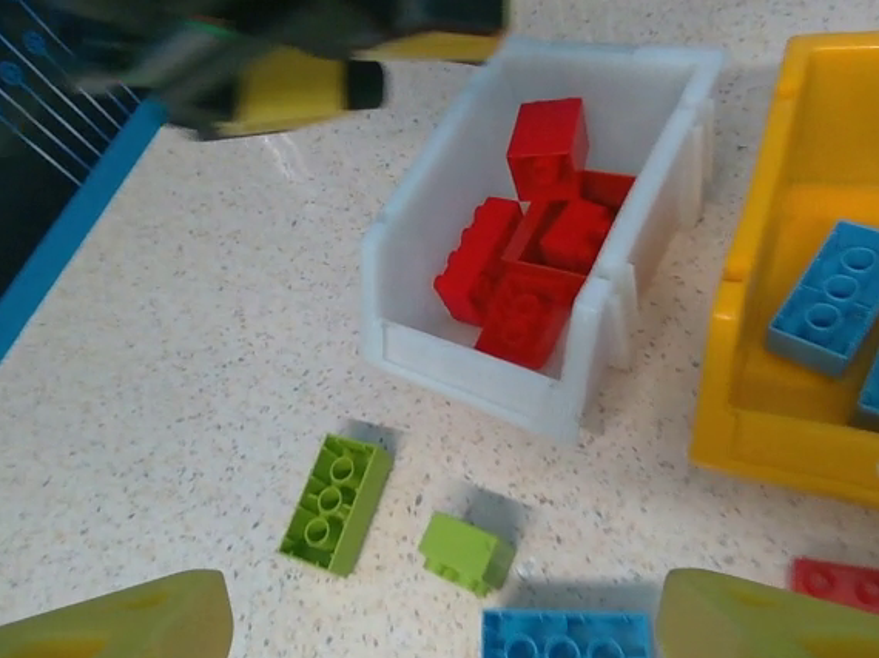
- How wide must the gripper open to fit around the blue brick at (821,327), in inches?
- 1.3 in.
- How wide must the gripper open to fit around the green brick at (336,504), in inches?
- 1.5 in.
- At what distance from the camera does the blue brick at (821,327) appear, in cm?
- 25.5 cm.
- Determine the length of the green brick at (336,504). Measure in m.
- 0.063 m.
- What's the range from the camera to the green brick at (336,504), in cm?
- 30.5 cm.
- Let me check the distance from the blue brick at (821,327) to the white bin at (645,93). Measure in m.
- 0.136 m.
